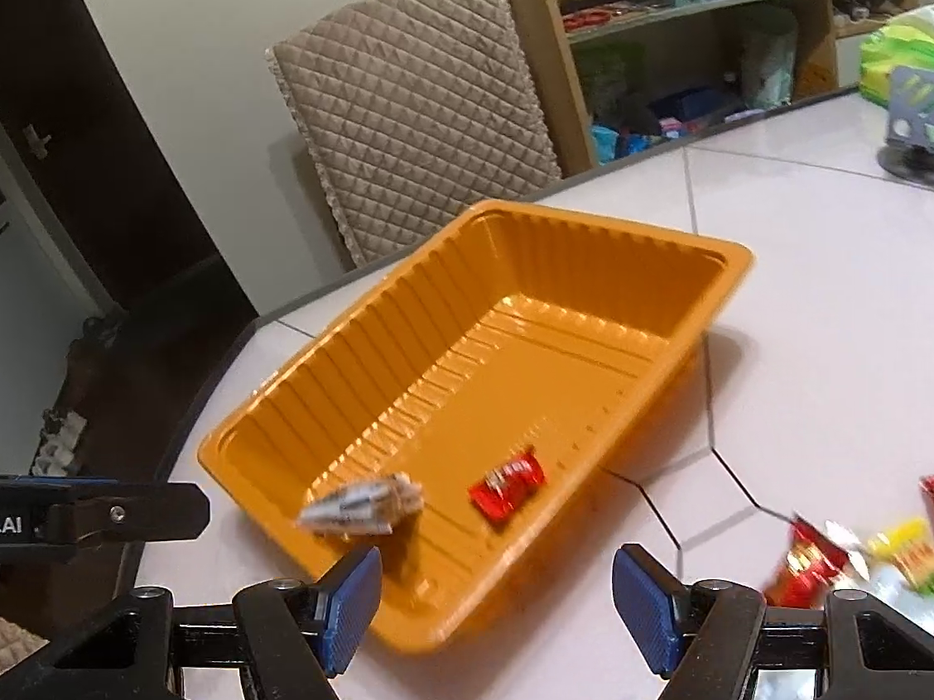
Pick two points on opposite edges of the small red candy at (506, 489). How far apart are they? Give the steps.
Actual size ≈ 3.9 cm
Opposite edges: (480, 510), (539, 464)
Size in the image = √((539 - 480)² + (510 - 464)²) = 75 px
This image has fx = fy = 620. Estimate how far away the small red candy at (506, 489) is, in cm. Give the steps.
Distance from the camera = focal length · actual size / size in the image = 620 · 3.9 / 75 = 32.2 cm
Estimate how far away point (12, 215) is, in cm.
210.0
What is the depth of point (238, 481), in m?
0.310
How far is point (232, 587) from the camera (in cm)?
34.8
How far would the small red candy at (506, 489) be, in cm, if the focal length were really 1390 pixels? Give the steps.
Distance from the camera = focal length · actual size / size in the image = 1390 · 3.9 / 75 = 72.3 cm
